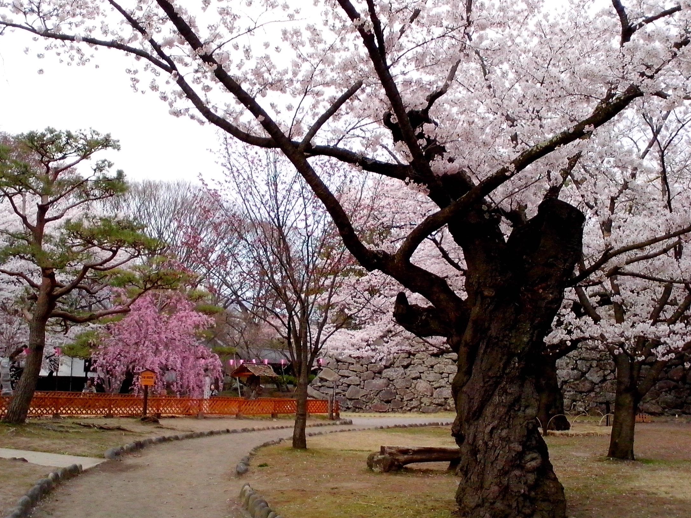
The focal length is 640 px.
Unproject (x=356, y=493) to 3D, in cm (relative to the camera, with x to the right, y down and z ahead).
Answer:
(13, 282, 765)

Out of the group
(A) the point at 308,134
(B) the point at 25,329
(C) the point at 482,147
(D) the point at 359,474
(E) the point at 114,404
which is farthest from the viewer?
(B) the point at 25,329

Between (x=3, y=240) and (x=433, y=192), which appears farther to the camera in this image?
(x=3, y=240)

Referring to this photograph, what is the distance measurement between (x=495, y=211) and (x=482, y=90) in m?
1.96

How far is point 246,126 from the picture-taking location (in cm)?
711

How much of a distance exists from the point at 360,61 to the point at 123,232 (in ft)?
25.0

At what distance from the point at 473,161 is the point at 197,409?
15429 mm

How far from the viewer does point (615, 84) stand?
21.3 feet

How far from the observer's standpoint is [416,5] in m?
6.16

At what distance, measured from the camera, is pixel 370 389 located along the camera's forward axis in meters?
28.4

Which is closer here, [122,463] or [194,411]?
[122,463]

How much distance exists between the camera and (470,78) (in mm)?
8808

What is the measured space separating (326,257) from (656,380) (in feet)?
22.2

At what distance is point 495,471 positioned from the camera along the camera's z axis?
5825mm

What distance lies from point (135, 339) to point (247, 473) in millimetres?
13251

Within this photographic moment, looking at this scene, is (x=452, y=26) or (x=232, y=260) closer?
(x=452, y=26)

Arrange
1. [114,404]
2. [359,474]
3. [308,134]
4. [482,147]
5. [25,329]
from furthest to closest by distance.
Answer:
[25,329] > [114,404] > [359,474] > [482,147] > [308,134]

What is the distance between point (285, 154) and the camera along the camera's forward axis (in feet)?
19.9

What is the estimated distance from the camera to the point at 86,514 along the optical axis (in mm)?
6595

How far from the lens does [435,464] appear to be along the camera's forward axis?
36.2ft

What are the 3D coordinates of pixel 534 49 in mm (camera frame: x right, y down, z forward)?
(2440, -2712, 8406)

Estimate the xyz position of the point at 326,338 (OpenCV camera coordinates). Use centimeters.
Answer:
(-46, 194, 1554)

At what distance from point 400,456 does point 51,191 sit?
829cm
